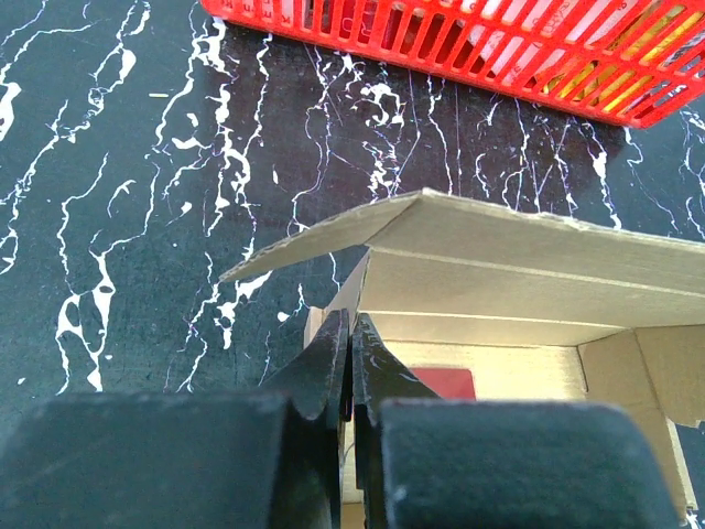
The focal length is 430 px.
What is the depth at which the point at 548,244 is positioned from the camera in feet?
0.367

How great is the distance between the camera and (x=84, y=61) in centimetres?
28.8

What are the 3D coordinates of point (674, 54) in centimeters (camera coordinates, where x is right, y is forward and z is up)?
(22.9, 30.4, 15.3)

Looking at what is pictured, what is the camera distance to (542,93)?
1.119 feet

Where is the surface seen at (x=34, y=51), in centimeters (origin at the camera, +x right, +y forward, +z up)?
(-21.2, 28.2, 14.4)

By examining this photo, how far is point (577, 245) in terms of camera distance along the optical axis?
112 millimetres

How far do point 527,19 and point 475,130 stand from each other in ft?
0.267

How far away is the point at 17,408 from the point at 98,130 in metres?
0.168

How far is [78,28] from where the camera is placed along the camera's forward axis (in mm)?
297

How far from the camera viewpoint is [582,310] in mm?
183

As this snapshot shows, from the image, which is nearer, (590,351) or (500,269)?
(500,269)

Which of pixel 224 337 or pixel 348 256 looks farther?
pixel 348 256

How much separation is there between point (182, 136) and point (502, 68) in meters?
0.238

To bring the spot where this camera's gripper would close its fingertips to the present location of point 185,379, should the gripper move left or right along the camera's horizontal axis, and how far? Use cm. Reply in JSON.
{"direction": "left", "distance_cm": 8.6}

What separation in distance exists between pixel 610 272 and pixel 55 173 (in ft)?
0.952

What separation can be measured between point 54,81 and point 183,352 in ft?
0.664

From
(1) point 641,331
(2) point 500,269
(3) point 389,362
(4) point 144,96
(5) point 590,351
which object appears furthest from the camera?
(4) point 144,96

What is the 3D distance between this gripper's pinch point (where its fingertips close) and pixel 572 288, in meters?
0.080

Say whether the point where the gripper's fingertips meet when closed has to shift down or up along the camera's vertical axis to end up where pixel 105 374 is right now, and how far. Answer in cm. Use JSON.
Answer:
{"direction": "down", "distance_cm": 3.5}

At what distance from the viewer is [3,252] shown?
0.229 metres

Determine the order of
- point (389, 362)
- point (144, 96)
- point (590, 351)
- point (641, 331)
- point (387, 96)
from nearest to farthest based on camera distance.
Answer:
point (389, 362) → point (641, 331) → point (590, 351) → point (144, 96) → point (387, 96)

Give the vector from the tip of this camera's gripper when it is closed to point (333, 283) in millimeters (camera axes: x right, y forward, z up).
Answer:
(-11, 113, 10)

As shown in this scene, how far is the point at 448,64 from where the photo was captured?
1.067 ft

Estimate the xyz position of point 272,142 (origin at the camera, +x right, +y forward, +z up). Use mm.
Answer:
(-56, 293, 86)

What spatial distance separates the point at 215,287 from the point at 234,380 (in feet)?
0.179

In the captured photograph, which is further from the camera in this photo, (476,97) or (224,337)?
(476,97)

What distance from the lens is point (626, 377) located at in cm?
23.5
